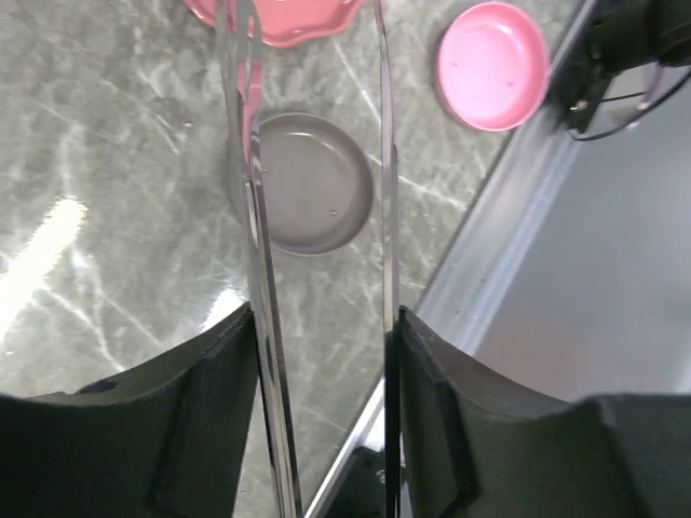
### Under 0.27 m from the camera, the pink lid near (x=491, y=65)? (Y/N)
N

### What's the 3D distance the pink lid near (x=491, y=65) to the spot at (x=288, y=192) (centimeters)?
24.1 cm

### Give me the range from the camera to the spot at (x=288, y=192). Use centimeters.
33.7 cm

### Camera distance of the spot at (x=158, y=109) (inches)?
11.7 in

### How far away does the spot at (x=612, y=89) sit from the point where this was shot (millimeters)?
487 mm

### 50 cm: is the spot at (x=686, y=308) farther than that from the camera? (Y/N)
Y

